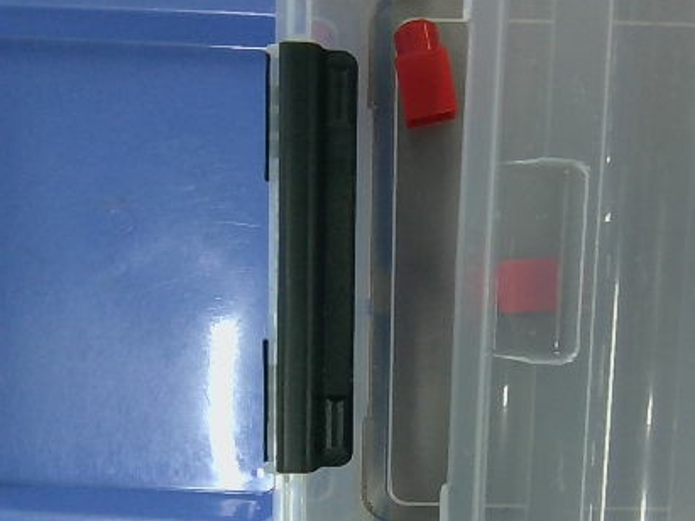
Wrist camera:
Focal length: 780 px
<question>Camera distance of the point at column 105, row 273?
(A) 512 mm
(B) 995 mm</question>
<answer>A</answer>
<question>Camera distance of the point at column 151, row 410?
(A) 287 mm
(B) 510 mm</question>
<answer>B</answer>
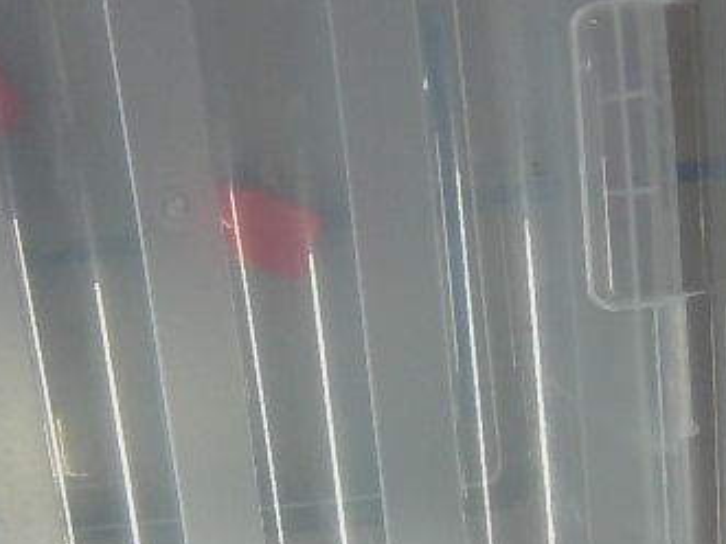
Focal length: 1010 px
<question>Camera distance of the point at column 441, row 433?
(A) 333 mm
(B) 553 mm
(C) 1526 mm
(D) 919 mm</question>
<answer>A</answer>
<question>Camera distance of the point at column 29, row 34?
(A) 505 mm
(B) 343 mm
(C) 1092 mm
(D) 742 mm</question>
<answer>B</answer>
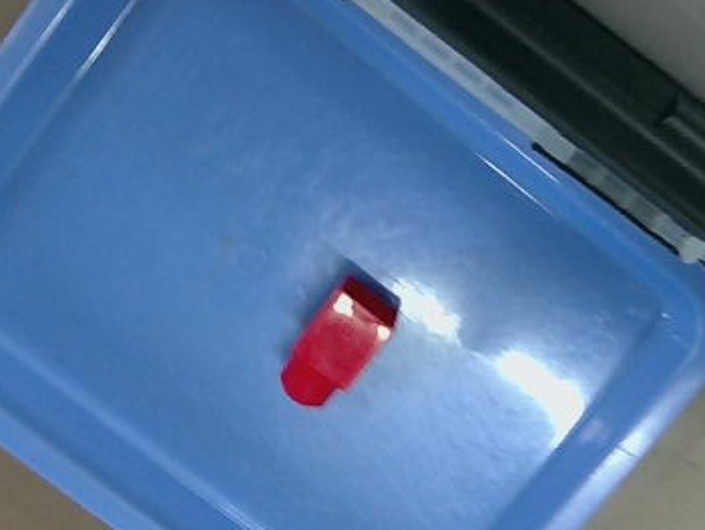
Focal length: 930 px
<question>Camera distance of the point at column 231, row 324?
(A) 454 mm
(B) 1789 mm
(C) 3551 mm
(D) 901 mm</question>
<answer>A</answer>
<question>Camera distance of the point at column 537, row 386?
(A) 264 mm
(B) 444 mm
(C) 157 mm
(D) 93 mm</question>
<answer>B</answer>
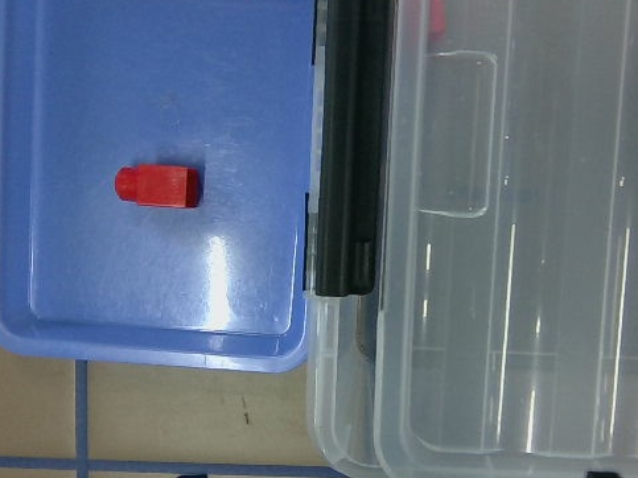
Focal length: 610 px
<question>Camera distance of the point at column 57, row 266?
(A) 250 mm
(B) 1039 mm
(C) 123 mm
(D) 510 mm</question>
<answer>D</answer>
<question>Camera distance of the point at column 379, row 40?
(A) 581 mm
(B) 178 mm
(C) 321 mm
(D) 1050 mm</question>
<answer>C</answer>
